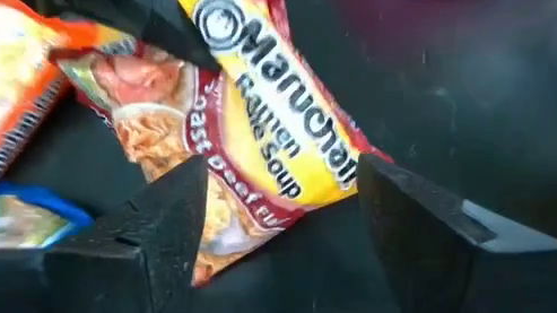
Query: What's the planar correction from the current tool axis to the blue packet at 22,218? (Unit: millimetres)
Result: Shift 123 mm left and 53 mm down.
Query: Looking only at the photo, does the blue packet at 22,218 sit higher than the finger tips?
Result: No.
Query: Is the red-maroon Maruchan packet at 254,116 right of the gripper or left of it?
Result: Left for the red-maroon Maruchan packet at 254,116.
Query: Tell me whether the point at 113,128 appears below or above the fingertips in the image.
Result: In the image, the point at 113,128 is above the fingertips.
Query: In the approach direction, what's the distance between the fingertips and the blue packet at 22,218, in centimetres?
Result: The blue packet at 22,218 is 5.0 cm ahead.
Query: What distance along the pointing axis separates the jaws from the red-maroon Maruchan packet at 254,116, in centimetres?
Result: 4.9 cm forward.
